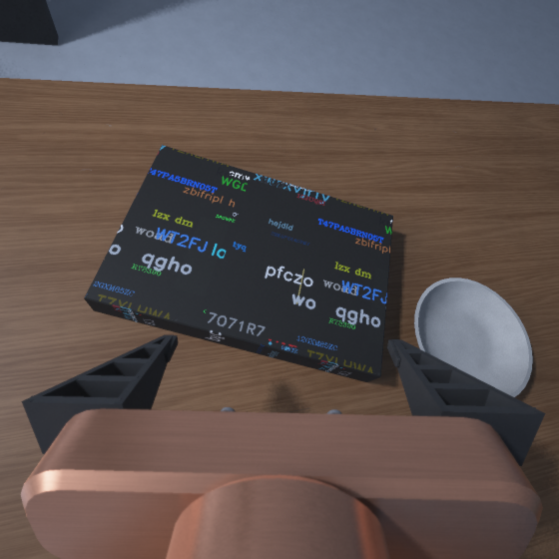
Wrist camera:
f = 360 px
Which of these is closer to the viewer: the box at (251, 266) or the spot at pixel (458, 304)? The box at (251, 266)
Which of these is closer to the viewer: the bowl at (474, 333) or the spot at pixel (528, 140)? The bowl at (474, 333)
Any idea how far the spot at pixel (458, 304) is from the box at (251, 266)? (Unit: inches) 7.1 inches
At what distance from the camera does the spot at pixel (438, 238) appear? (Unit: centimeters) 33.4 centimeters
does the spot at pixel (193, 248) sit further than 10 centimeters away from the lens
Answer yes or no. Yes
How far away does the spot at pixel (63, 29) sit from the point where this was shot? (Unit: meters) 1.316 meters
